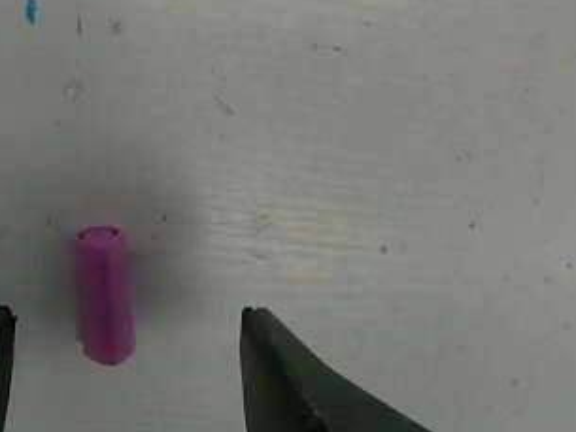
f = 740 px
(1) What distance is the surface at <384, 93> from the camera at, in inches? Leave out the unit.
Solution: 7.0
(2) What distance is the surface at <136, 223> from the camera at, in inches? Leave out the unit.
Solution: 6.6
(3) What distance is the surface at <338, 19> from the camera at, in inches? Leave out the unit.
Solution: 6.6
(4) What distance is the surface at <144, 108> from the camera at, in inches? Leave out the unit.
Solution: 6.4
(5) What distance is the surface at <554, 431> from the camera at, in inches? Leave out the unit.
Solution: 8.9
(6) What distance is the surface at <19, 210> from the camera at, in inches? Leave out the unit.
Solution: 6.3
